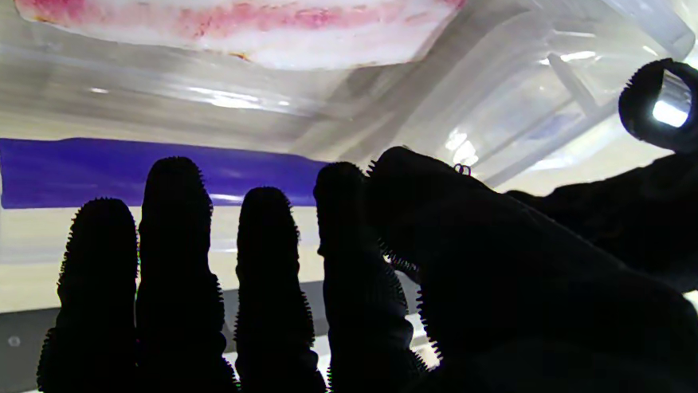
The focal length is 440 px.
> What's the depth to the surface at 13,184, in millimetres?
127
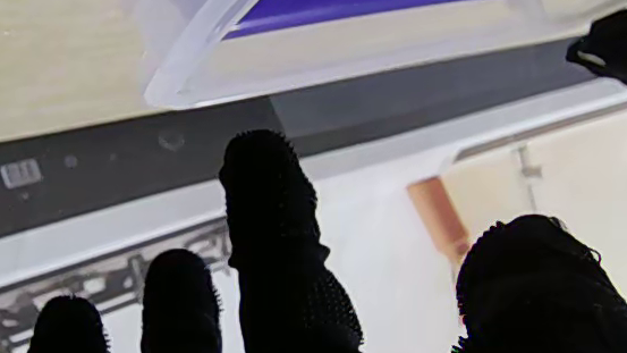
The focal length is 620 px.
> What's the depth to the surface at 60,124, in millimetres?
422
